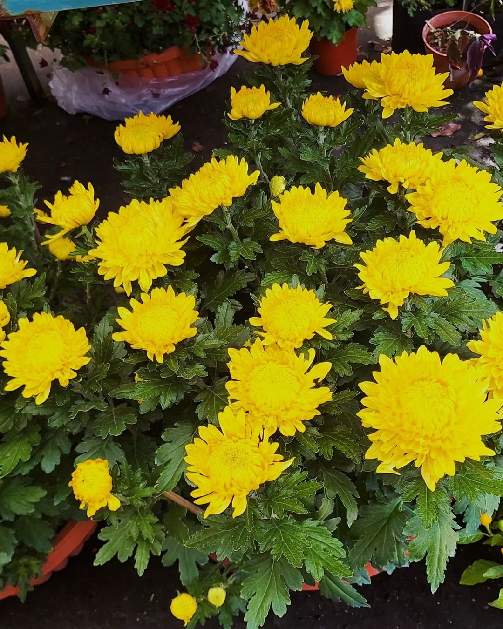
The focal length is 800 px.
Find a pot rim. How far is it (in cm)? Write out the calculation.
Pixel: (455, 17)
Opposite edges: (422, 40), (480, 15)
Apparent size = √((480 − 422)² + (40 − 15)²) = 63 px
Real size ≈ 14.2 cm
Distance from the camera = focal length × real size / apparent size = 800 × 14.2 / 63 = 180.3 cm
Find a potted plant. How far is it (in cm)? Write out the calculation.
Pixel: (458, 44)
Opposite edges: (453, 10), (462, 86)
Apparent size = √((462 − 453)² + (86 − 10)²) = 77 px
Real size ≈ 16.6 cm
Distance from the camera = focal length × real size / apparent size = 800 × 16.6 / 77 = 172.5 cm
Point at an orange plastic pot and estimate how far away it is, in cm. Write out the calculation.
Pixel: (155, 64)
Opposite edges: (89, 64), (203, 61)
Apparent size = √((203 − 89)² + (64 − 61)²) = 114 px
Real size ≈ 25.7 cm
Distance from the camera = focal length × real size / apparent size = 800 × 25.7 / 114 = 180.4 cm
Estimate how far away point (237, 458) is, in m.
0.92
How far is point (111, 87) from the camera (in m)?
1.81
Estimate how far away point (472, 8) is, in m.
1.83
